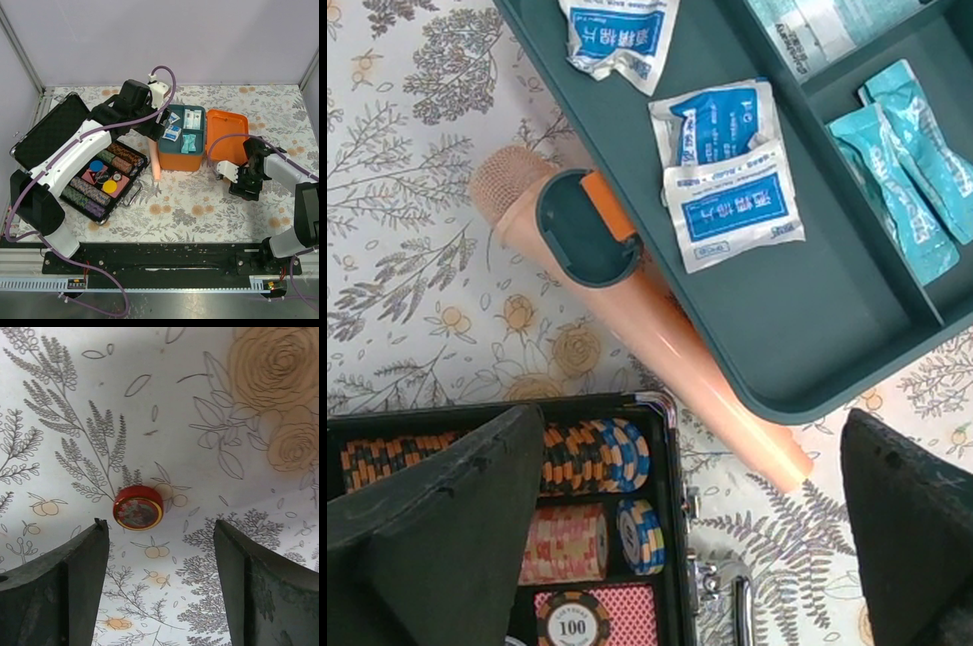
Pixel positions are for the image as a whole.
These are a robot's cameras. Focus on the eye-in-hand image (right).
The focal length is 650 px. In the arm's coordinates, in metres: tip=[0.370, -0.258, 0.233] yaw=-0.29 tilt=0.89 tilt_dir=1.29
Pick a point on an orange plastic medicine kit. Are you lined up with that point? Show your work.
Orange plastic medicine kit: at (839, 316)
Going straight down, the gripper lands at: (695, 377)
Offset right in the image ≈ 0.058 m
Offset up in the image ≈ 0.029 m
Image right, in the arm's axes = (cos(yaw), sin(yaw)) = (cos(-0.29), sin(-0.29)) = (0.958, -0.286)
Image up, in the arm's axes = (-sin(yaw), cos(yaw)) = (0.286, 0.958)
Move = offset right * image right + offset up * image up = 0.058 * (0.958, -0.286) + 0.029 * (0.286, 0.958) = (0.064, 0.011) m
Goal = tip + move = (0.370, -0.258) + (0.064, 0.011) = (0.434, -0.247) m
Distance to move = sqrt(0.064^2 + 0.011^2) = 0.065 m
Lined up (within 0.02 m)? 0.065 >= 0.02, so no
